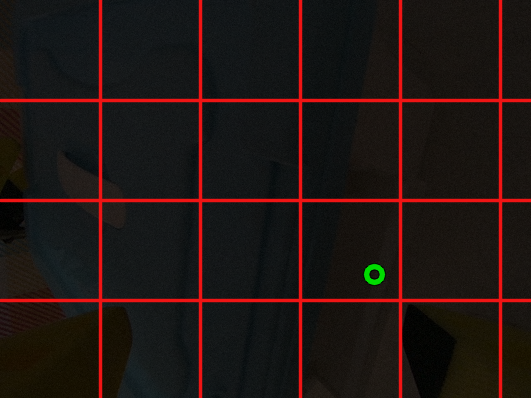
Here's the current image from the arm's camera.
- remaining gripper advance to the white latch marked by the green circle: 2cm
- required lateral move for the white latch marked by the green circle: right
